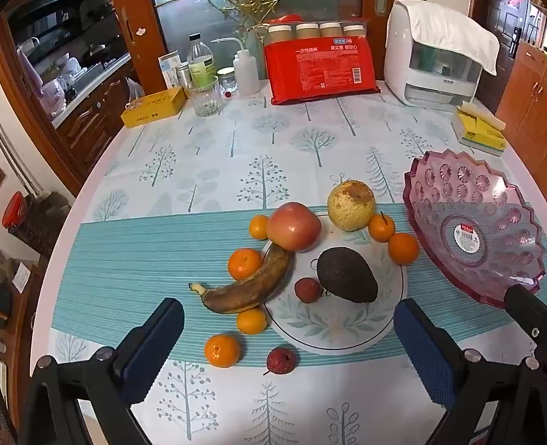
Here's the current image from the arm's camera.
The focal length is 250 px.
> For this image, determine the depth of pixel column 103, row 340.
28.6 centimetres.
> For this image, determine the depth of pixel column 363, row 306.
28.9 centimetres.
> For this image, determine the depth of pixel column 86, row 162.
118.0 centimetres.
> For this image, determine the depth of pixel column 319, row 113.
53.9 centimetres.
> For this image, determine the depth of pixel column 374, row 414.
20.8 centimetres.
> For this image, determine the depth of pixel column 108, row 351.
6.7 centimetres.
